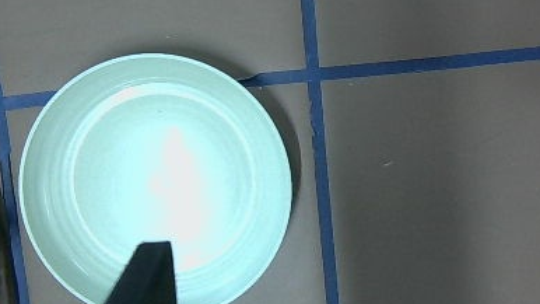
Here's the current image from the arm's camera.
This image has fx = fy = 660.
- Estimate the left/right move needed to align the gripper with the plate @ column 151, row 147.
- Left: 14.7 centimeters
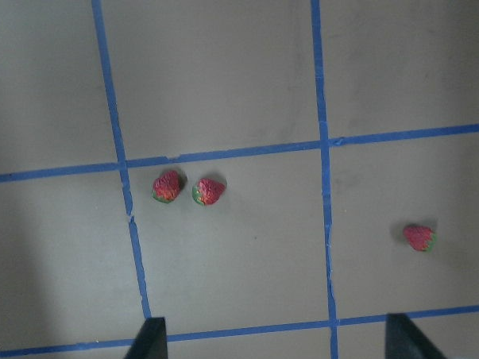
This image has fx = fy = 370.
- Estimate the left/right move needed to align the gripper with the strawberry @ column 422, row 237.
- Right: 19.5 centimeters
